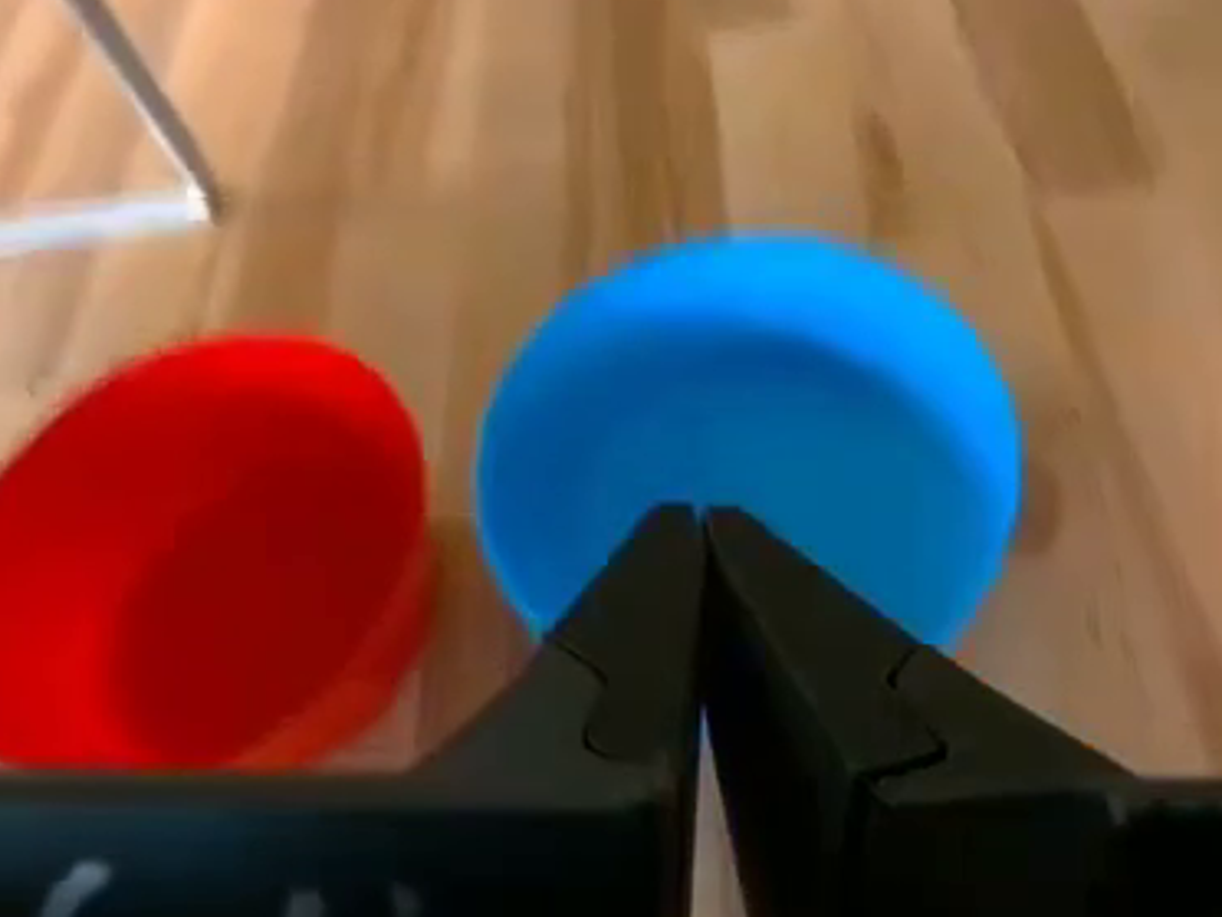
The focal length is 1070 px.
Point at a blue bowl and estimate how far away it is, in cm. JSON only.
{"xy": [757, 379], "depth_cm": 27.9}
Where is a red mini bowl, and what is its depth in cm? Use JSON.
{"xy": [188, 583], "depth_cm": 29.2}
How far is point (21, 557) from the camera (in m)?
0.27
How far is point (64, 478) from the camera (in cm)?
27.5
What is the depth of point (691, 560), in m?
0.09
